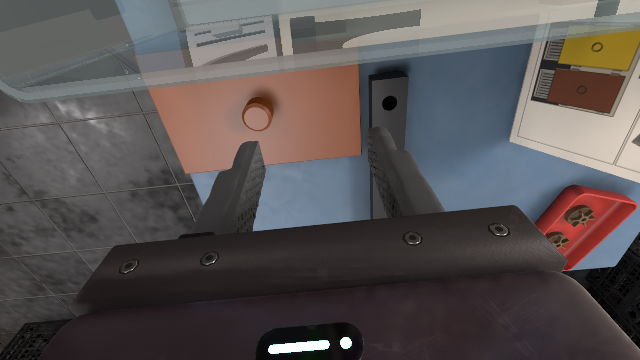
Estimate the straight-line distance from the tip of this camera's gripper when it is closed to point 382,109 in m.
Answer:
0.164

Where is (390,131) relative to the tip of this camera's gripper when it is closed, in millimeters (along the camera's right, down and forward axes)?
(79, -36, 152)

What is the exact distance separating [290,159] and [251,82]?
96mm

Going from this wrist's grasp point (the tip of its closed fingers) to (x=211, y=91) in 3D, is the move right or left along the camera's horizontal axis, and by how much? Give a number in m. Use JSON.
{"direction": "left", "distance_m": 0.108}

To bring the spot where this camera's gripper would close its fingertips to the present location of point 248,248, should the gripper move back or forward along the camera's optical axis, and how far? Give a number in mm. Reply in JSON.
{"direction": "back", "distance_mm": 89}

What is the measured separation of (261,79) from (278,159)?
0.305 feet

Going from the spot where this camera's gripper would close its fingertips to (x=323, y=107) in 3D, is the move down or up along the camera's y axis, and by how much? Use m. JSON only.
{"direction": "up", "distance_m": 0.060}

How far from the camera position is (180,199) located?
51.58 inches

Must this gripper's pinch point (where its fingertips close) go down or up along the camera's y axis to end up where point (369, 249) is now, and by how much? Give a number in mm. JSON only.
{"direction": "down", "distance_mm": 33}

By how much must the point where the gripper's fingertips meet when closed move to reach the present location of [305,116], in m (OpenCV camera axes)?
(-0.013, -0.052, 0.151)

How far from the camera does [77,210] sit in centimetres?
133.0

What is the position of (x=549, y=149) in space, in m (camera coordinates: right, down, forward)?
(0.245, -0.033, 0.311)

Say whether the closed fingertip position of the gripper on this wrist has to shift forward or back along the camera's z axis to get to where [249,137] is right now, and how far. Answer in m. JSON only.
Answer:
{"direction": "forward", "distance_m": 0.163}

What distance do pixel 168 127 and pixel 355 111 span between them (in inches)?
8.03

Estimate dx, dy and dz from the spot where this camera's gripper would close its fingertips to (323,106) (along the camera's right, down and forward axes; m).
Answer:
(0.007, -0.061, 0.145)

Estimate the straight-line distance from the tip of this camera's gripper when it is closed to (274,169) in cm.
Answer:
20.9

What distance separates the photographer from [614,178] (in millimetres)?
386

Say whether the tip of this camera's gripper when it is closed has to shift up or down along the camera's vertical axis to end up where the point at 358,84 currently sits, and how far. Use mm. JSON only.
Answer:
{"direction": "up", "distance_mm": 81}

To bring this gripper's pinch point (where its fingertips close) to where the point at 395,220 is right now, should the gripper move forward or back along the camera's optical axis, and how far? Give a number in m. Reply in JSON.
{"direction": "back", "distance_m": 0.086}

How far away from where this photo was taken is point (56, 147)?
1.151 meters
